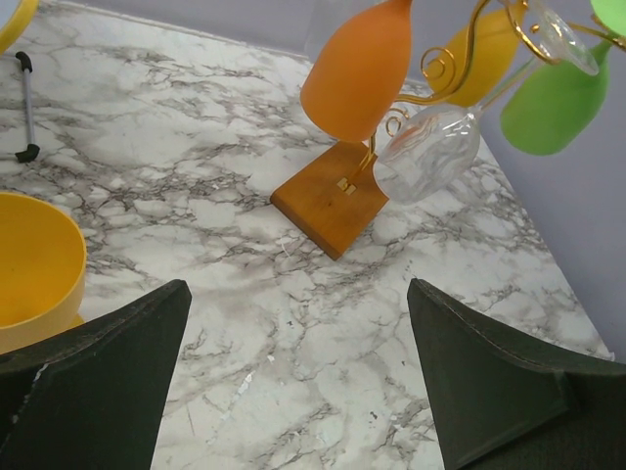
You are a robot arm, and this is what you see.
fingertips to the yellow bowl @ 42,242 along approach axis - 7 cm
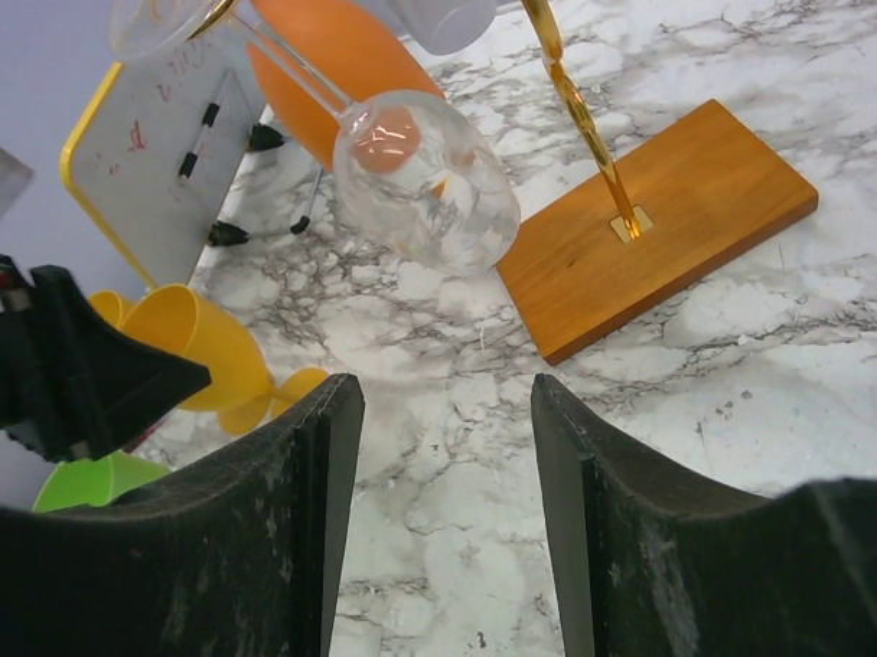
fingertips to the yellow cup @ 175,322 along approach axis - 19 cm
